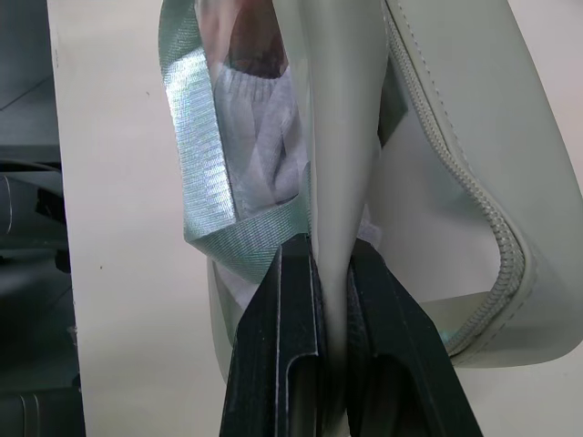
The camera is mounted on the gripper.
Q1. I want to know how far point (327,118) is from the camera. Measure in centimetres. Leave out the unit.
A1. 7.1

Q2. the depth at point (331,360) (centimetres)? Leave out the unit.
A2. 6.6

Q3. Work out how much farther point (96,378) lies from the camera than point (255,323) does. Measure in centimetres. Leave out the unit.
A3. 12.5

Q4. Which of these two is further from the camera: point (354,138), point (79,280)?
A4. point (79,280)

